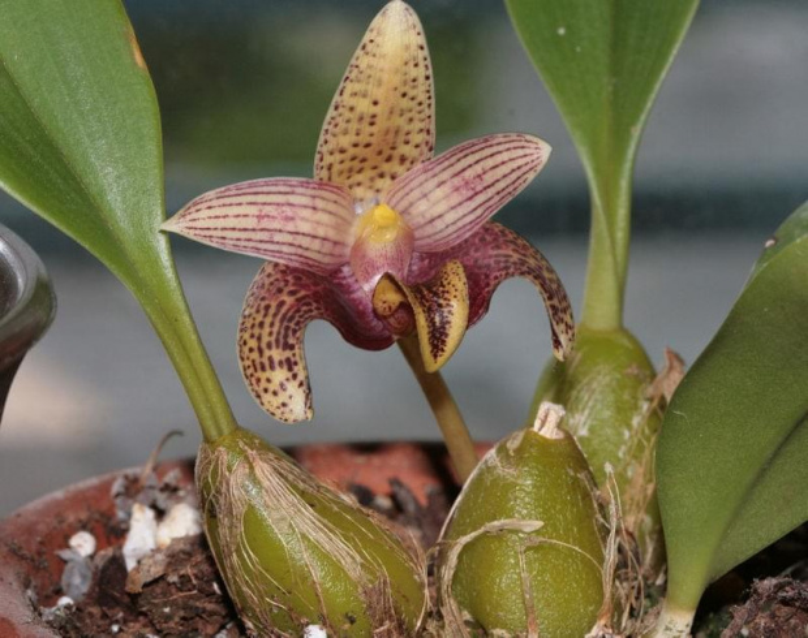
In real life, the pink striped petal at pixel (274, 221) is about 2.2 cm long.
The real width of the pink striped petal at pixel (274, 221) is roughly 1.0 cm.
The pink striped petal at pixel (274, 221) sits 21.3 cm from the camera.
Relative to the camera, the white perlite pebble at pixel (140, 535) sits at a depth of 24.9 cm.
